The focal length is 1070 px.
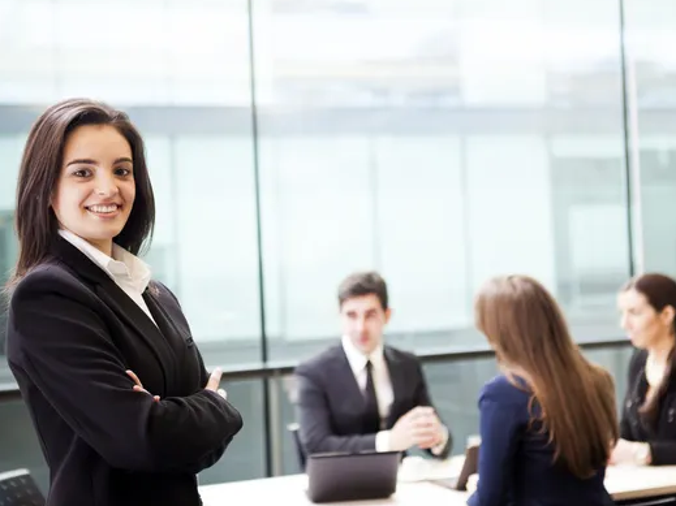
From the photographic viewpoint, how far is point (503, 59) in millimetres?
6366

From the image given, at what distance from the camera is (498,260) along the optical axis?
6.33 metres

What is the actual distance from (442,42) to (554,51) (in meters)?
0.80

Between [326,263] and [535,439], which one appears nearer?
[535,439]

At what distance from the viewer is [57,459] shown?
208 centimetres

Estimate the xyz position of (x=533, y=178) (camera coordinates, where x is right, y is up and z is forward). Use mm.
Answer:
(1184, 450, 6447)

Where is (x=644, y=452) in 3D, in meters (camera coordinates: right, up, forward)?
(1.23, -0.80, 4.26)

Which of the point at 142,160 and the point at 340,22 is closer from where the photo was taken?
the point at 142,160

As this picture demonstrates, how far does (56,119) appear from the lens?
2.19 meters

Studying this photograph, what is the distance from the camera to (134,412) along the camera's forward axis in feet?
6.62

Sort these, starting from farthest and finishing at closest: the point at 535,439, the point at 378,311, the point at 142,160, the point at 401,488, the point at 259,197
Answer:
the point at 259,197 → the point at 378,311 → the point at 401,488 → the point at 535,439 → the point at 142,160

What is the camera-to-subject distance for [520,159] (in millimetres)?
6413

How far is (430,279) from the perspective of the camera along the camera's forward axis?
6.15 m

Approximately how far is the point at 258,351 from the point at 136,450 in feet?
12.0

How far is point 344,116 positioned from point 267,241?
2.74ft

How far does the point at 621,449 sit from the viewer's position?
4320mm

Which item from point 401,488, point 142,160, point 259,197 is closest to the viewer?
point 142,160

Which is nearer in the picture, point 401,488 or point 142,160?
point 142,160

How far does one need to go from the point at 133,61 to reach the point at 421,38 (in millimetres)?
1666

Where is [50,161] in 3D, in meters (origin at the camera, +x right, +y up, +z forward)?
(-0.58, 0.18, 2.16)

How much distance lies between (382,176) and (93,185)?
3.95 meters

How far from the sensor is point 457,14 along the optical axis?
20.3 ft

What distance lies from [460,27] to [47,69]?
7.82ft
